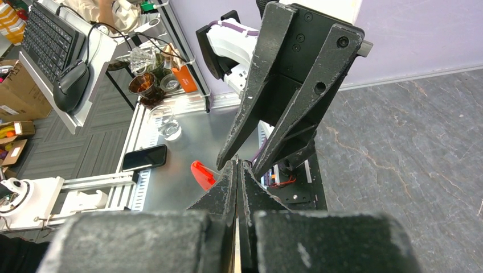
**Figure out the length of the phone. (in cm) Digits only.**
15.0

